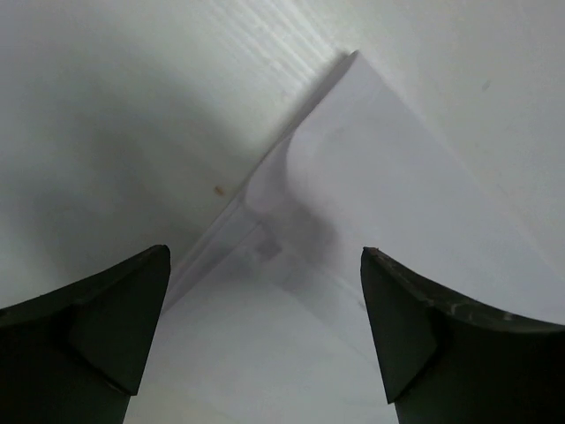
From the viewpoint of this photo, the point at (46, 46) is 143 millimeters away.
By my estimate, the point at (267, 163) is 179 millimeters from the camera.
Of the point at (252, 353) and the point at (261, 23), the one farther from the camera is the point at (252, 353).
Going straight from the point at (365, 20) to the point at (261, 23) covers 49 millimeters.
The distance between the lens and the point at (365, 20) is 162 millimeters.
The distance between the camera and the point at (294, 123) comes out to 174 millimeters.
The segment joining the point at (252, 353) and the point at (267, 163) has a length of 125 millimeters.
